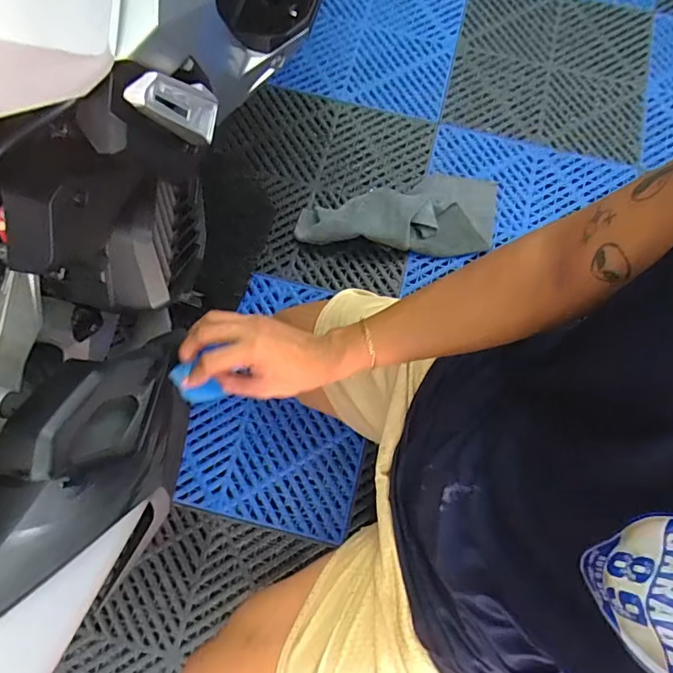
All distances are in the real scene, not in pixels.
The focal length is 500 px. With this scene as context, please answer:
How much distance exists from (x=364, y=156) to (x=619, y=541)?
0.831m

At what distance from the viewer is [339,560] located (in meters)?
0.553

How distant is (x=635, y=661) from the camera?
0.832ft

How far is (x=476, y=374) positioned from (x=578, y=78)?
859 mm

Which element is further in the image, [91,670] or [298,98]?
[298,98]

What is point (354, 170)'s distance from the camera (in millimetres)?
950

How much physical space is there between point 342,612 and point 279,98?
3.008 feet

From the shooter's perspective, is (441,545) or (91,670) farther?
(91,670)

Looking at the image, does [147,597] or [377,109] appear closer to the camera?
[147,597]

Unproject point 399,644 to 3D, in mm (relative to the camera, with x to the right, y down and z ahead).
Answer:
(60, 290, 468)

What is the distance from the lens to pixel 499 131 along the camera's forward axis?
3.262 feet

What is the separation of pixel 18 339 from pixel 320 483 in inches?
18.92

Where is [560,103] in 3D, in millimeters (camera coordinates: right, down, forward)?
(460, -478, 1022)

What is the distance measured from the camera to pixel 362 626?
483 millimetres

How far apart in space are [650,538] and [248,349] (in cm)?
33.1

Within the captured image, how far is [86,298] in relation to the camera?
0.477m

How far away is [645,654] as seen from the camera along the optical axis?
0.811 feet

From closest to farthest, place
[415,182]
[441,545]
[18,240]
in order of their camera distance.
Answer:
[18,240] < [441,545] < [415,182]

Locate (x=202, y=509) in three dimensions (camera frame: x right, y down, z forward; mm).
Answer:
(-209, 269, 773)

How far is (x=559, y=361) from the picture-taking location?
378 mm

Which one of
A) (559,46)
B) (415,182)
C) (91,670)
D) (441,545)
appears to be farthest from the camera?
(559,46)

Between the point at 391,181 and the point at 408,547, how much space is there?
2.209 feet

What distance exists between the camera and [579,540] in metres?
0.315
